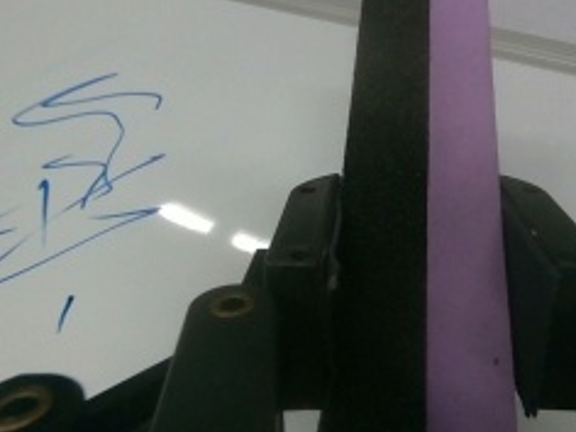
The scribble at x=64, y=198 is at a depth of 0.207 metres.
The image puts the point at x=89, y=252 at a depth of 0.193 metres.
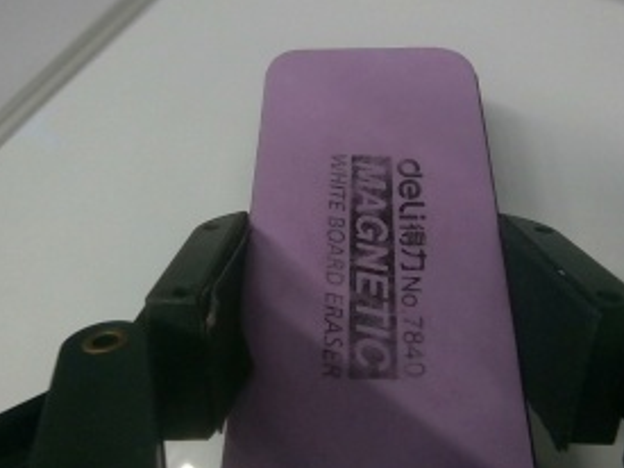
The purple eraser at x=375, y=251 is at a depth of 0.084 metres.
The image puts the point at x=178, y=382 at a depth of 0.070 metres.
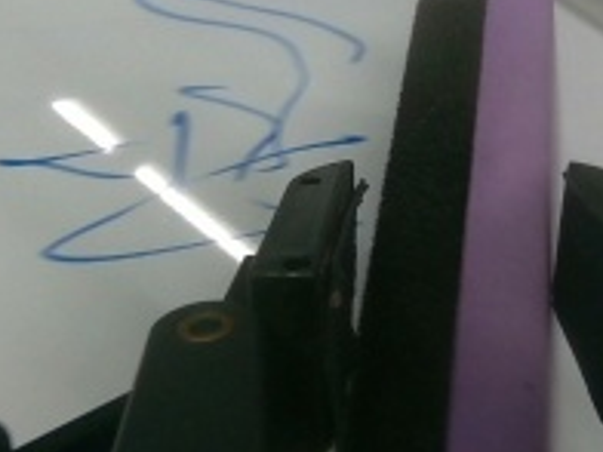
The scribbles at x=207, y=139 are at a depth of 0.165 metres.
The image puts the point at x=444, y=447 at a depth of 0.078 metres.
